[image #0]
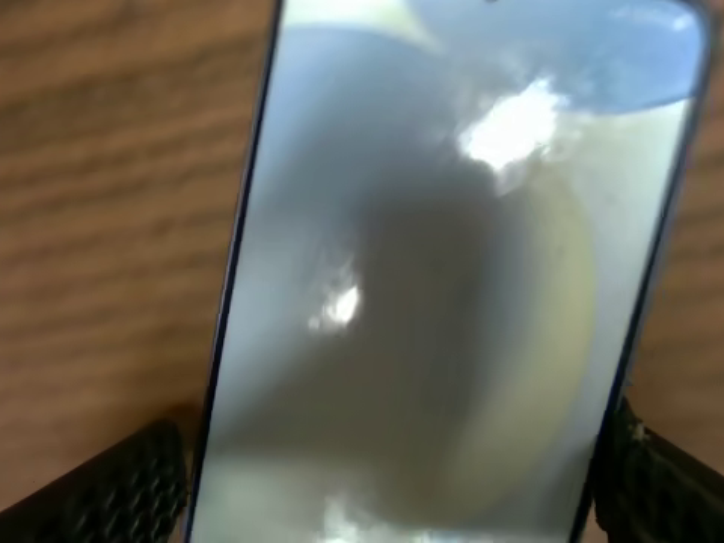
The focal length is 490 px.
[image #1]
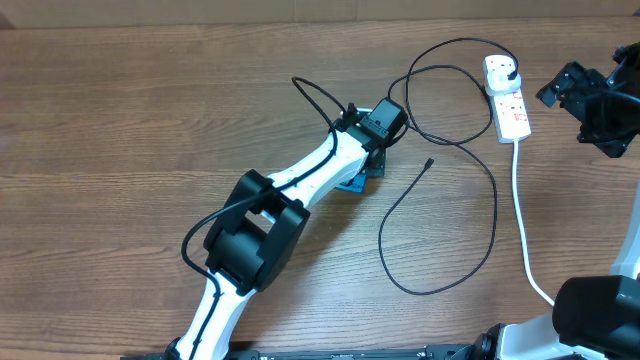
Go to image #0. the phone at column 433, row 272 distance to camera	3.5 in.
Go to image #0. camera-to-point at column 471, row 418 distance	3.6 in.
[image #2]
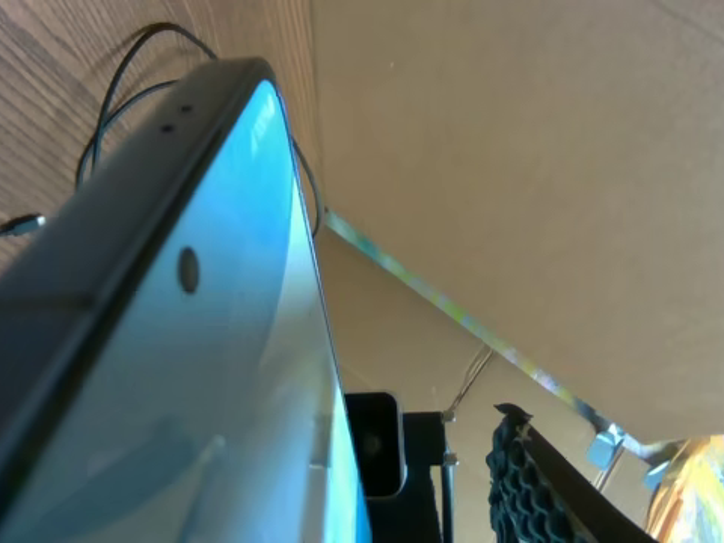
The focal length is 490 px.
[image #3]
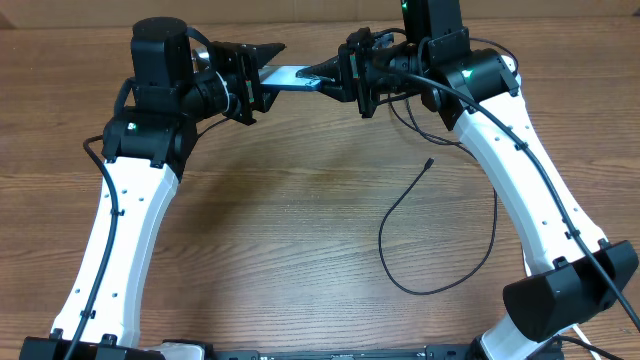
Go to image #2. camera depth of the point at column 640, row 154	17.7 in.
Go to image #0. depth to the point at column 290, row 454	3.7 in.
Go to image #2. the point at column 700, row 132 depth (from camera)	15.6 in.
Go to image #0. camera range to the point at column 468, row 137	3.4 in.
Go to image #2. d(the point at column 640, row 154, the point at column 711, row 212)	3.4 in.
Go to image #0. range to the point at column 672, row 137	3.3 in.
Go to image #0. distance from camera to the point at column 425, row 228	3.5 in.
